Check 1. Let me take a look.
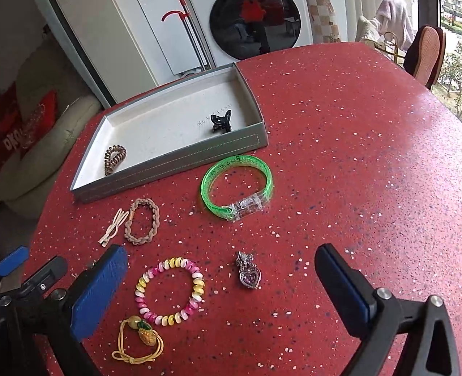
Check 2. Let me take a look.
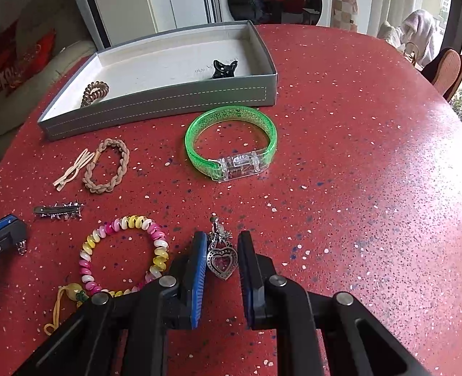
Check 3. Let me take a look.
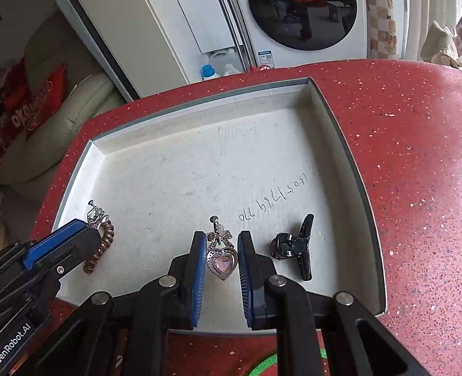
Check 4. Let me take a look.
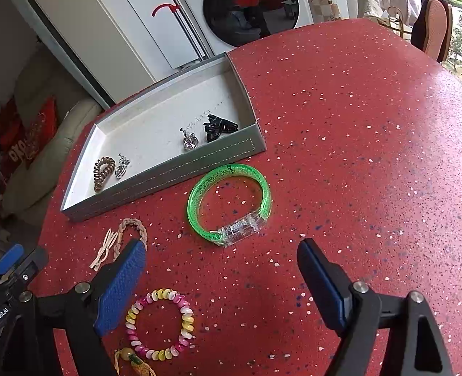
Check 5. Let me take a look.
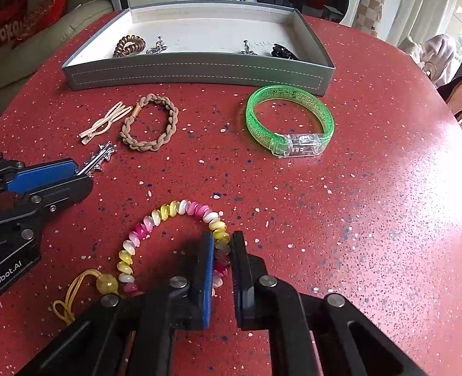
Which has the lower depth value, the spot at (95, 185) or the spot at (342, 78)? the spot at (95, 185)
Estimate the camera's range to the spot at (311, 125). 17.9 cm
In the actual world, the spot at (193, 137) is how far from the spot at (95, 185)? 8.3 cm
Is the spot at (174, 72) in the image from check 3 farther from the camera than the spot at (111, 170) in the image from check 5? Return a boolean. true
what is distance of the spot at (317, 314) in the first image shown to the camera 14.0 cm
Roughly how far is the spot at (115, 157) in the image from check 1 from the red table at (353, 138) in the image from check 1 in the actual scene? 32.8 cm
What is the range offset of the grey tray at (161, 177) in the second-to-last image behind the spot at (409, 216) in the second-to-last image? 9.3 cm
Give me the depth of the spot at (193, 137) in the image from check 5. 16.5 cm
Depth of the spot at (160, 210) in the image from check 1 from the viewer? 24.3 cm
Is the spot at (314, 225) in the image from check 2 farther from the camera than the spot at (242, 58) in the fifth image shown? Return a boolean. false
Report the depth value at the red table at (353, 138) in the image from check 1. 22.8 cm
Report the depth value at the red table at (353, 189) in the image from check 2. 15.1 cm
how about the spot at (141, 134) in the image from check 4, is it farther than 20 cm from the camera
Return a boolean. true
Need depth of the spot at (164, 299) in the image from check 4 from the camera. 16.8 cm
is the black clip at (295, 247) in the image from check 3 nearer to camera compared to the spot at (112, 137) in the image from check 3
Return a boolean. true
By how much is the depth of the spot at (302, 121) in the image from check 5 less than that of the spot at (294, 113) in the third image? 3.3 cm
